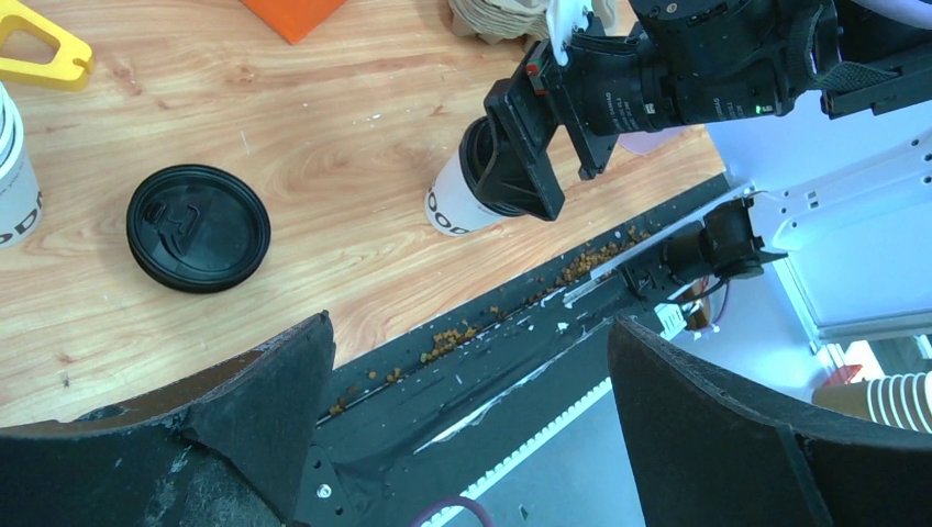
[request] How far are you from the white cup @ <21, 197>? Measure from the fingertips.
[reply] ~11.8 inches
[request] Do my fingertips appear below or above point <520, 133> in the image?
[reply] below
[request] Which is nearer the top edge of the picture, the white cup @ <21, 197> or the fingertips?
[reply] the white cup @ <21, 197>
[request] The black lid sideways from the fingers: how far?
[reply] left by 7.9 inches
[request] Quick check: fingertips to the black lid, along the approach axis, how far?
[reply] ~6.3 inches
